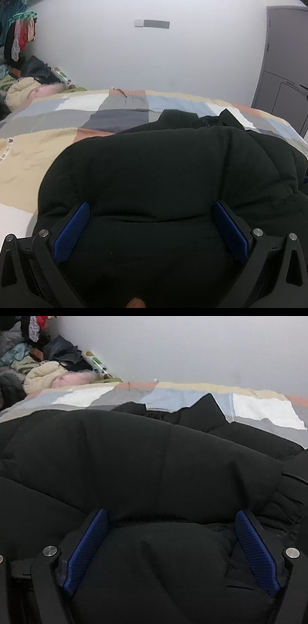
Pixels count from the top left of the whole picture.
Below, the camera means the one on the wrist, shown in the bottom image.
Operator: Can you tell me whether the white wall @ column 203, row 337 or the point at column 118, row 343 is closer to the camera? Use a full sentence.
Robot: The white wall @ column 203, row 337 and the point at column 118, row 343 differ in depth, and the closer of them is the white wall @ column 203, row 337.
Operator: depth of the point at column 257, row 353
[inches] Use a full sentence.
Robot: Looking through the camera, the point at column 257, row 353 is about 44.4 inches away.
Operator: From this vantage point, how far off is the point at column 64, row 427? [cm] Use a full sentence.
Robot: From where the picture was taken, the point at column 64, row 427 is about 11.4 centimetres away.
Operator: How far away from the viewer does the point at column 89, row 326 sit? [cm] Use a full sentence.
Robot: From where the picture was taken, the point at column 89, row 326 is about 141.5 centimetres away.
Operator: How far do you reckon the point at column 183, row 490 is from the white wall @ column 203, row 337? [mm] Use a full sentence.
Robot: The point at column 183, row 490 and the white wall @ column 203, row 337 are 1530 millimetres apart.
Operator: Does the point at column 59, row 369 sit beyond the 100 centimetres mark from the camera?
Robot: Yes.
